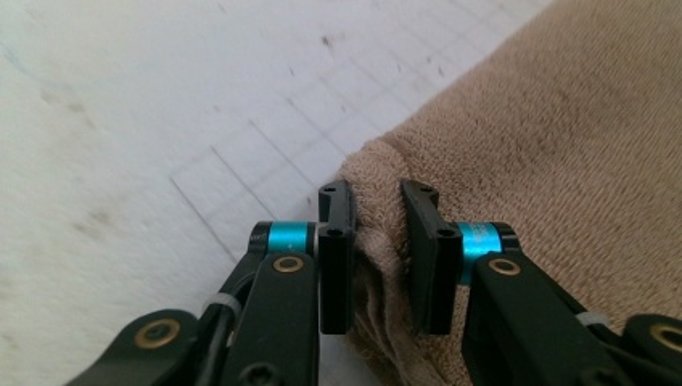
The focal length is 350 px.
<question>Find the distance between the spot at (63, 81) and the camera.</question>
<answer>roughly 14.8 cm</answer>
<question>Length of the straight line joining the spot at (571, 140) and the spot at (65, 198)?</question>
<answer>roughly 20.2 cm</answer>
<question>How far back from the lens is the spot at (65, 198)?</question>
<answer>roughly 12.4 cm</answer>
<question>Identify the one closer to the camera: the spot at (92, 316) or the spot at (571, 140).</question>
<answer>the spot at (92, 316)</answer>
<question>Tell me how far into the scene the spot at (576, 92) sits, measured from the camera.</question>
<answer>roughly 16.2 cm</answer>
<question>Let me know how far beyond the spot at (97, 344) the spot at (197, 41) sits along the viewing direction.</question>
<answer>roughly 6.2 cm</answer>
